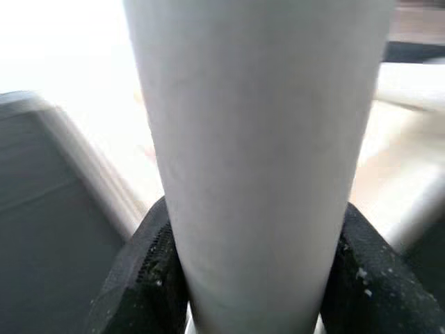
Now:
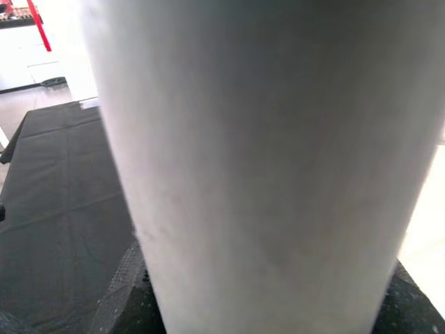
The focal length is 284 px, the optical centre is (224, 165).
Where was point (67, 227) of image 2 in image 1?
out of view
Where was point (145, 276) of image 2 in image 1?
on the gripper
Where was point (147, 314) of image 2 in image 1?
on the gripper
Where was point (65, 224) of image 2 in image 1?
out of view
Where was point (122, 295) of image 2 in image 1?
on the gripper
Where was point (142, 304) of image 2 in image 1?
on the gripper
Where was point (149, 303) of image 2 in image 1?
on the gripper
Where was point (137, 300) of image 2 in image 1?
on the gripper
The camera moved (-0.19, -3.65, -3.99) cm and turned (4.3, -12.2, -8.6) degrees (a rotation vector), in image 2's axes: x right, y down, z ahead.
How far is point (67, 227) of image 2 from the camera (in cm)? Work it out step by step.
Same point in image 1: out of view, so can't triangulate
Depth ≈ 40.5 cm
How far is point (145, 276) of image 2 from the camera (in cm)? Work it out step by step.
Same point in image 1: it moves with the camera, so can't triangulate
Depth ≈ 6.5 cm
